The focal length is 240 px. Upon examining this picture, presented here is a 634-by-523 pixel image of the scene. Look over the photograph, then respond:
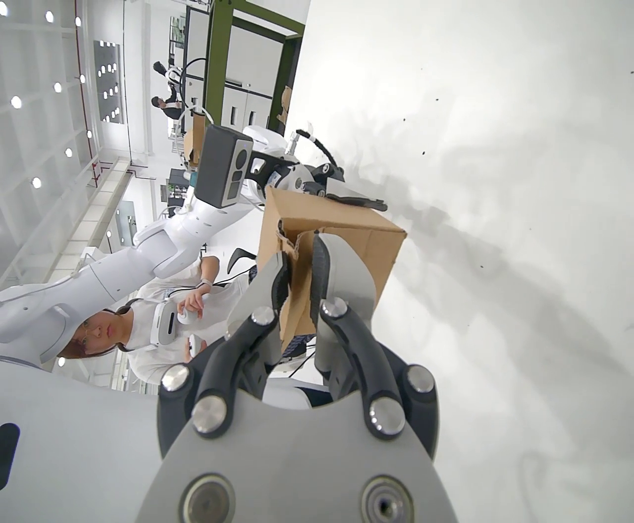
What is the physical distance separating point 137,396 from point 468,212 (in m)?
0.517

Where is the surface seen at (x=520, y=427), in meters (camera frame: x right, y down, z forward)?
(0.173, 0.144, 0.164)

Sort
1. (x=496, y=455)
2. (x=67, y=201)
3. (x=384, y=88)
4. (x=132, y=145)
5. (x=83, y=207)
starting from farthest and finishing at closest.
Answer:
(x=132, y=145) → (x=83, y=207) → (x=67, y=201) → (x=384, y=88) → (x=496, y=455)

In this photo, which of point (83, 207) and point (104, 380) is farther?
point (83, 207)

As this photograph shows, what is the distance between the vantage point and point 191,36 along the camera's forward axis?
124.7cm

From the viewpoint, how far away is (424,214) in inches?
9.80

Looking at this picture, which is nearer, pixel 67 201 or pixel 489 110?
pixel 489 110

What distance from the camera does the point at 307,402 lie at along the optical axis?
462 mm

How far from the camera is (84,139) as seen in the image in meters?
5.042

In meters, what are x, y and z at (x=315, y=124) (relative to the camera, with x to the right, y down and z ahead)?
(0.018, -0.240, 0.453)

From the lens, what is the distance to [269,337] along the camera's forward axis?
79 mm

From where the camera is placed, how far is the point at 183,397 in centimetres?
6.3

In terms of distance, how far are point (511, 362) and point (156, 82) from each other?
6.923 metres

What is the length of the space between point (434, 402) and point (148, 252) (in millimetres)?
504

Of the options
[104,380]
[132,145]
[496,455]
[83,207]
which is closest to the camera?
[496,455]

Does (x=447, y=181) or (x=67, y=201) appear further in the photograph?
(x=67, y=201)

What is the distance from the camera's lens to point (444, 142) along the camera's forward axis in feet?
0.732

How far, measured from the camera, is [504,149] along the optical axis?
176 millimetres

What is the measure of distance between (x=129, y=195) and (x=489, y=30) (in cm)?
672.3

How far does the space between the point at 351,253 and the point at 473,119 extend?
0.197 meters

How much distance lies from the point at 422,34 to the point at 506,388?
35.3cm

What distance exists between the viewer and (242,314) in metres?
0.090

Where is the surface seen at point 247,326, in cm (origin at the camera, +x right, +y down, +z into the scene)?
(-2.0, 2.7, 8.0)
